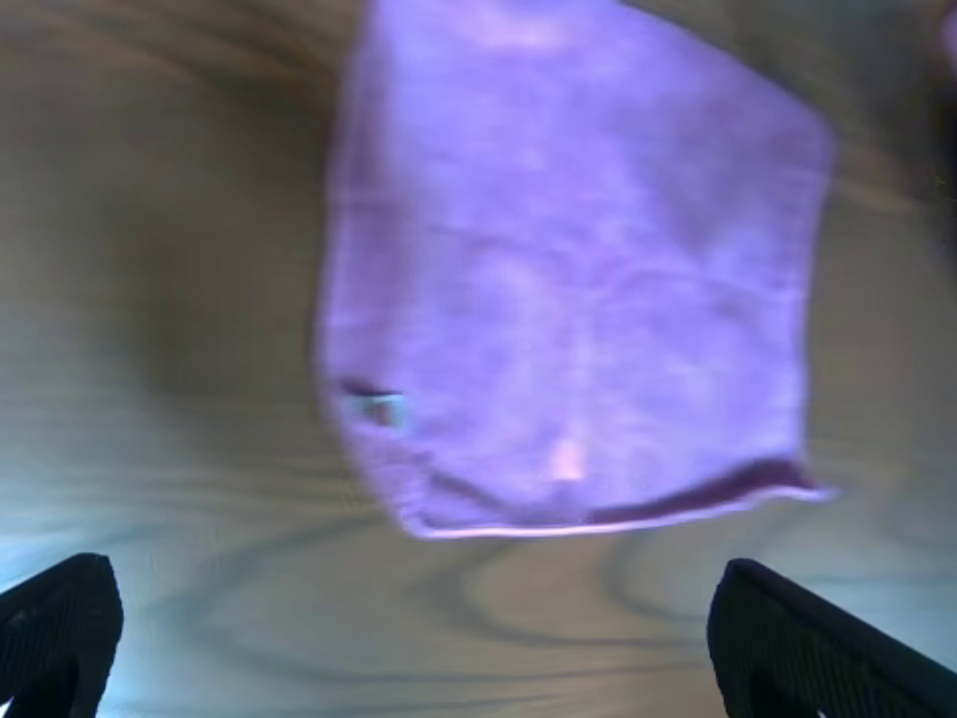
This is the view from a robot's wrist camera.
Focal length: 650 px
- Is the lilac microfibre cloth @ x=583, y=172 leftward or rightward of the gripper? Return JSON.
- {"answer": "right"}
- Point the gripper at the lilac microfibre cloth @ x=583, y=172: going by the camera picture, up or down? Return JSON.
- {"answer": "up"}
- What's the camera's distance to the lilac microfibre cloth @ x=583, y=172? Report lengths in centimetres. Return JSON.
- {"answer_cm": 34.2}
